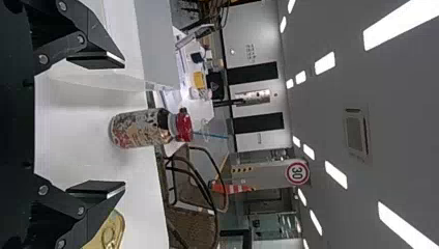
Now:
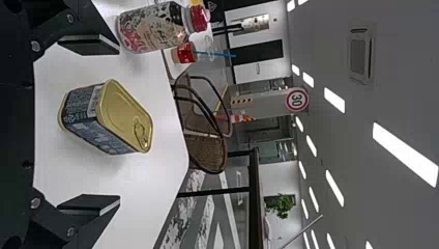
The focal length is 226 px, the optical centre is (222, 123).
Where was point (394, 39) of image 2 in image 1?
[387, 121]
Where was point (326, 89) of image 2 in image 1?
[327, 163]
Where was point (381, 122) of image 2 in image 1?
[386, 202]
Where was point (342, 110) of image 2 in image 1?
[344, 185]
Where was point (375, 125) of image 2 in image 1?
[380, 204]
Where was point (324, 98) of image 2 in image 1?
[326, 171]
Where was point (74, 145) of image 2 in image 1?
out of view
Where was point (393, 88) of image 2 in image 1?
[393, 167]
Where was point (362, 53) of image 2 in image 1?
[358, 131]
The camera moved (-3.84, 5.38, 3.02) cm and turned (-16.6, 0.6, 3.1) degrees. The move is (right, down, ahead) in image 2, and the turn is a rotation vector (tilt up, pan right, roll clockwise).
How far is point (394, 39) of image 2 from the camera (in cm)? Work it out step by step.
In image 1: (387, 121)
Lens distortion: small
Without the rotation = (387, 121) rotated by (16.6, -0.6, -3.1) degrees = (390, 44)
Shift in y = 44 - 39 = 5 px, too small to triangulate
Estimated depth ≈ 265.1 cm
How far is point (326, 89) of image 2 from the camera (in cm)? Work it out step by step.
In image 1: (327, 163)
Lens distortion: small
Without the rotation = (327, 163) rotated by (16.6, -0.6, -3.1) degrees = (324, 91)
Shift in x = 324 - 326 = -2 px, too small to triangulate
Estimated depth ≈ 497.7 cm
